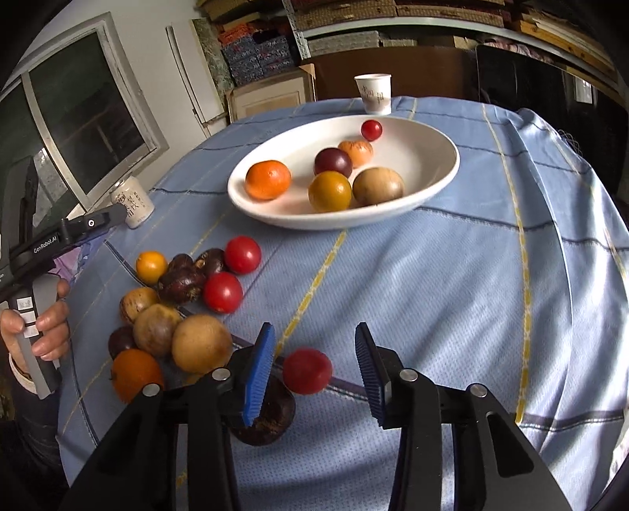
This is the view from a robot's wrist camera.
(1) Which of pixel (259, 285) and the small red tomato at (372, 130) is at the front, depth-wise?
Solution: Pixel (259, 285), it seems.
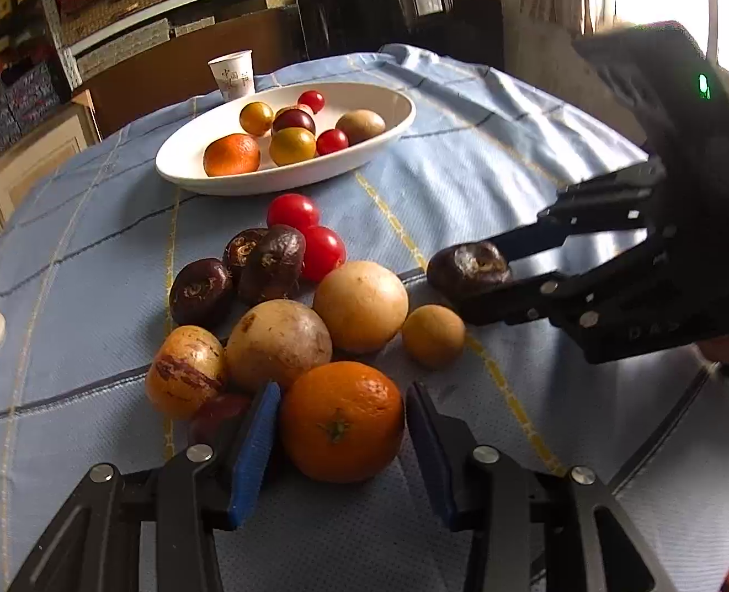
(2) Which of the orange at (342, 424) and the bowl at (292, 181) is at the front, depth-wise?
Solution: The orange, it seems.
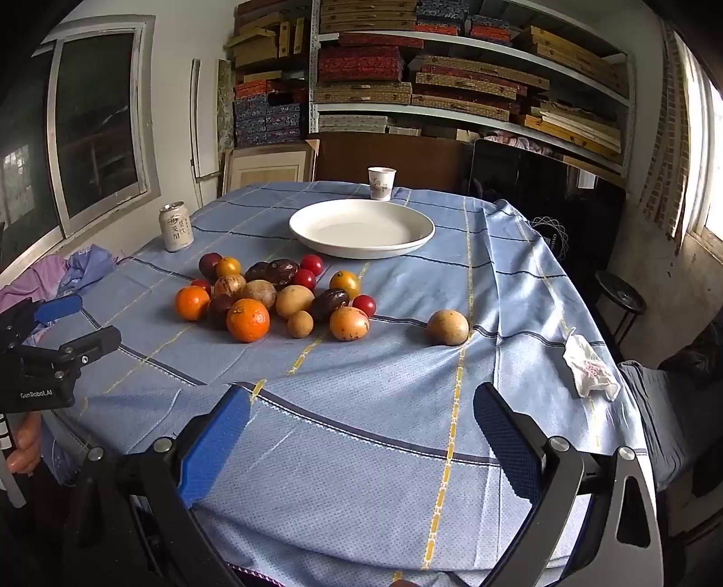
(3) Which of pixel (431, 368) and pixel (504, 503) is at the front, depth-wise?
Solution: Pixel (504, 503), it seems.
